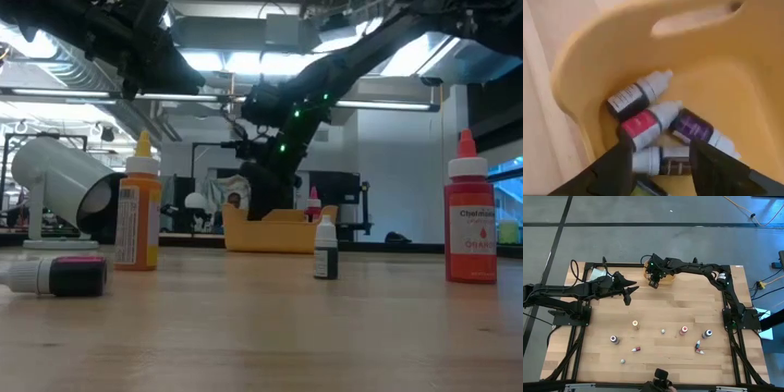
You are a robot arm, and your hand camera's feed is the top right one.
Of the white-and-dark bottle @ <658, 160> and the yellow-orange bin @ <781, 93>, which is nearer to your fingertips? Pretty sure it's the white-and-dark bottle.
